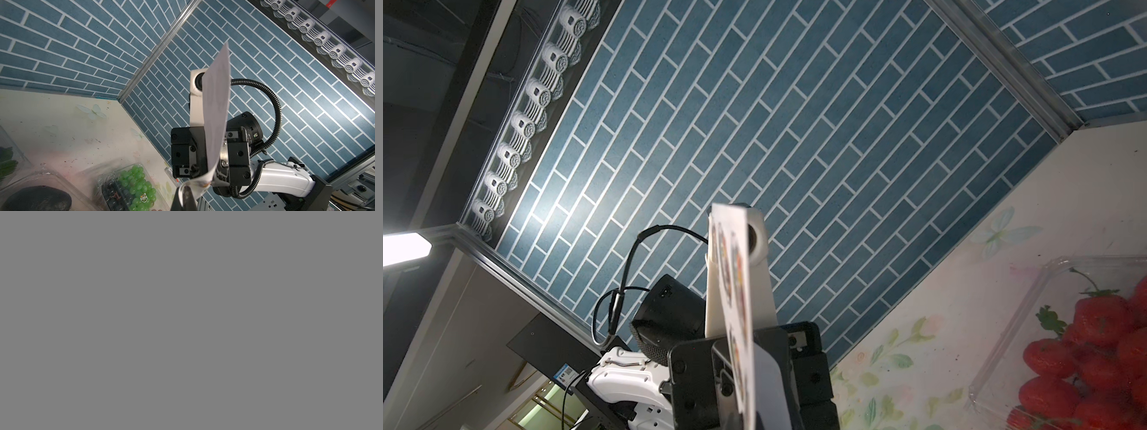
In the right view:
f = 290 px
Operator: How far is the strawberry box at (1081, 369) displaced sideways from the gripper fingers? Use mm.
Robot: 318mm right
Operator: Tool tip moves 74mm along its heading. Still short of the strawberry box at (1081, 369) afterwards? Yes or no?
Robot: yes
